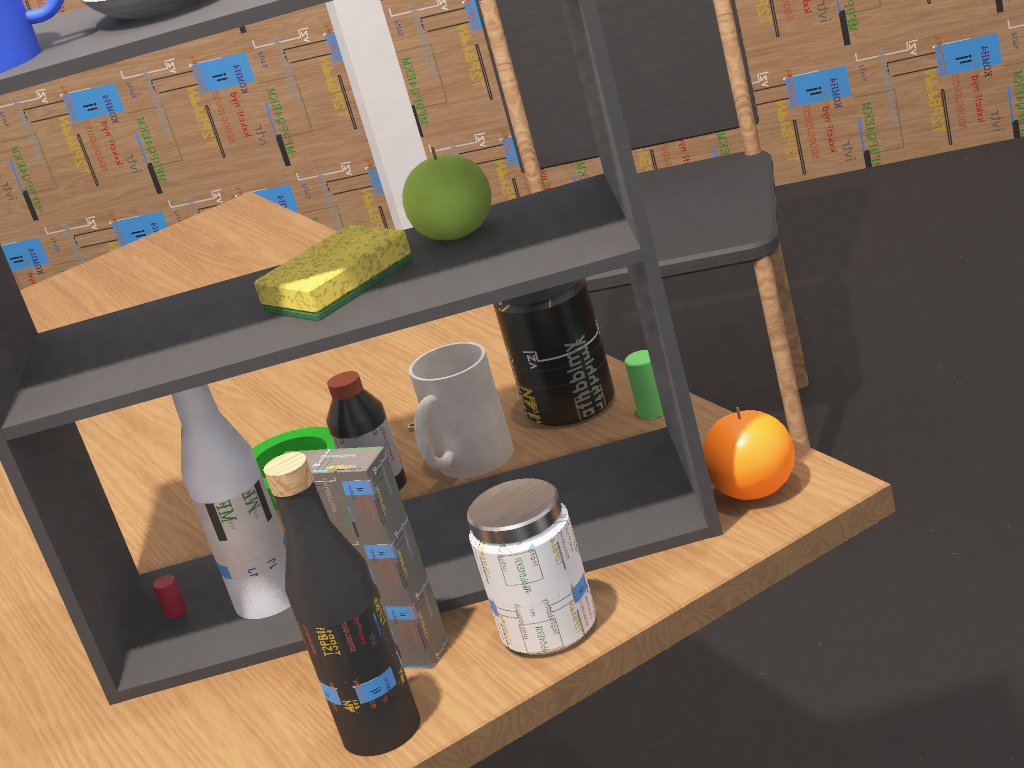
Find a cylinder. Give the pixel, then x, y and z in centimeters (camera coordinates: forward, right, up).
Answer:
[643,385], at (156.5, 12.0, -0.1)

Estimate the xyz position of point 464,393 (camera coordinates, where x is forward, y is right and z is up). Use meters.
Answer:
(1.536, -0.043, -0.009)

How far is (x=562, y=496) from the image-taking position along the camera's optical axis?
4.848ft

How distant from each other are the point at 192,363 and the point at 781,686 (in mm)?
1323

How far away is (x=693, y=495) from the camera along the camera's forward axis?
4.671 feet

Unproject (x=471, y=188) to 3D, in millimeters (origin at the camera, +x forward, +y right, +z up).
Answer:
(1350, -32, 154)

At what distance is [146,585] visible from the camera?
1.527m

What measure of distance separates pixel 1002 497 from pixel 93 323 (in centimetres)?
166.6

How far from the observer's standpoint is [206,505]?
1.382m

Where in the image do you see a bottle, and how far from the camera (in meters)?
[232, 506], 1.380 meters

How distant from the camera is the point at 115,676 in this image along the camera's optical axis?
1390 mm

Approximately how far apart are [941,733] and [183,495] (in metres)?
1.078

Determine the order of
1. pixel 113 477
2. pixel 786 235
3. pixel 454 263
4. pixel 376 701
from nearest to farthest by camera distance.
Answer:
pixel 376 701
pixel 454 263
pixel 113 477
pixel 786 235

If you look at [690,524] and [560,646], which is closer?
[560,646]

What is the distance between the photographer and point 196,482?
4.504 feet

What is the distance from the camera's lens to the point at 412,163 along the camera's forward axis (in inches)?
160.41

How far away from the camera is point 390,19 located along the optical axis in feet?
12.928

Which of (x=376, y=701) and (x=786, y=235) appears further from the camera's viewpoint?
(x=786, y=235)

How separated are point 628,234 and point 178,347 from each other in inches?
14.14
